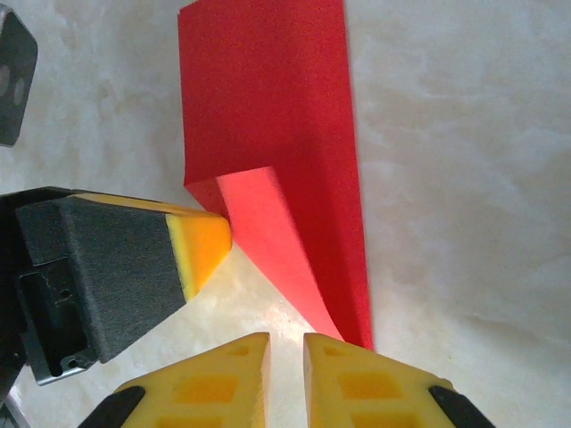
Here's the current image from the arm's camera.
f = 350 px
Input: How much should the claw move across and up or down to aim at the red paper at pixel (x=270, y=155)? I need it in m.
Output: left: 0.007 m; up: 0.027 m
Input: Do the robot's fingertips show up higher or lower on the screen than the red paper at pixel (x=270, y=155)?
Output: lower
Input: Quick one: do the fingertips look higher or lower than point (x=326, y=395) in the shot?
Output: higher
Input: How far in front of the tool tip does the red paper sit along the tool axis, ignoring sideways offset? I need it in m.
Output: about 0.093 m
